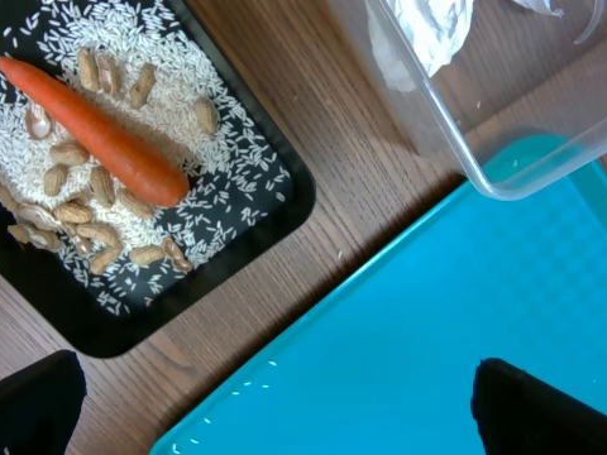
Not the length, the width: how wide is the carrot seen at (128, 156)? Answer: About 2.3 cm
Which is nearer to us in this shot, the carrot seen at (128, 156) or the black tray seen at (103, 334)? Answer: The carrot
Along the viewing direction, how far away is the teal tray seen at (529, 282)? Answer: About 31.0 cm
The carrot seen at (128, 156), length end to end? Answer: About 12.3 cm
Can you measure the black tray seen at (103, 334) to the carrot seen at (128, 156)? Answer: About 12.7 cm
